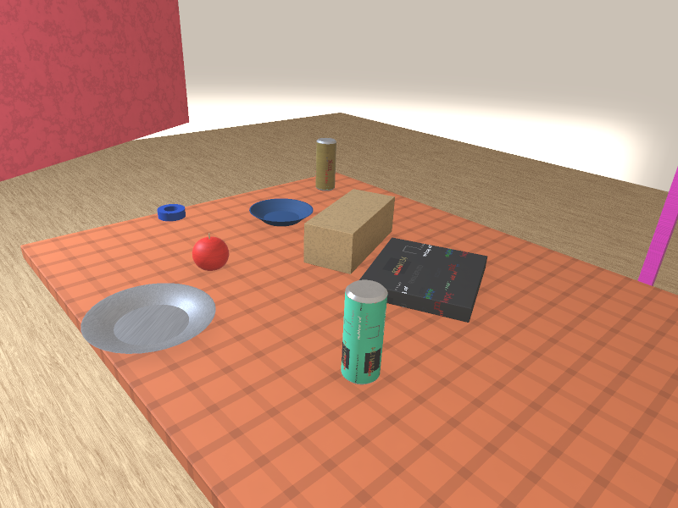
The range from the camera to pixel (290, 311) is 80.9 cm.
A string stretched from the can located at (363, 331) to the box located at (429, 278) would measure 29.2 cm.
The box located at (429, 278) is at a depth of 87.3 cm.
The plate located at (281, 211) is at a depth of 119.4 cm.
